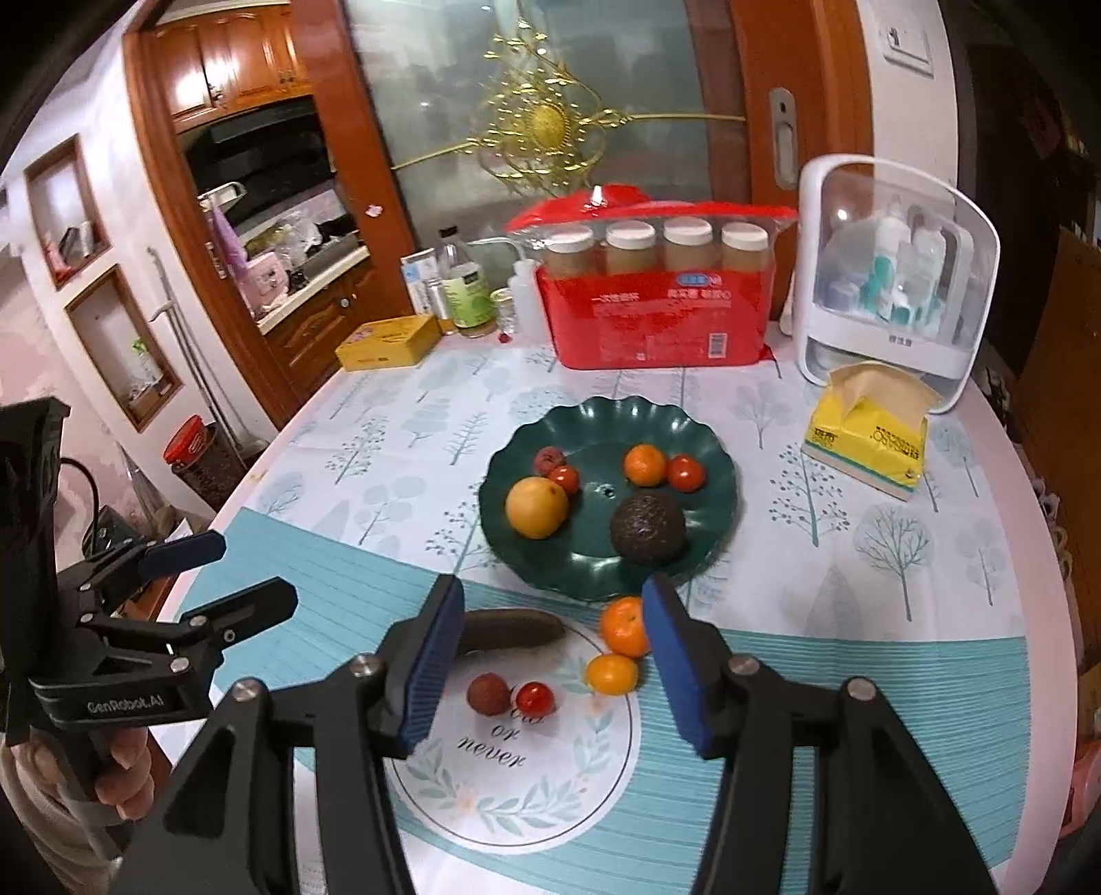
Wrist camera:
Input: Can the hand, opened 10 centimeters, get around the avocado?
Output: yep
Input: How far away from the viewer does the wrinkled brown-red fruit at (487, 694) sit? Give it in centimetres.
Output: 26.8 centimeters
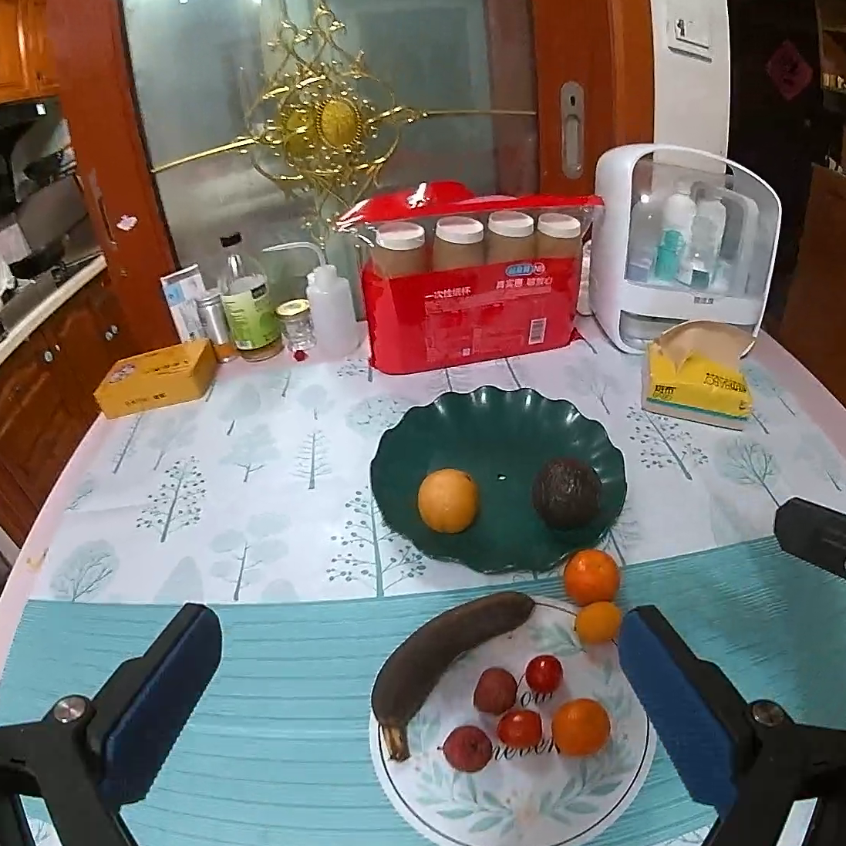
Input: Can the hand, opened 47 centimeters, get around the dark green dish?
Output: yep
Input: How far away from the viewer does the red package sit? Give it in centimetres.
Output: 55.6 centimeters
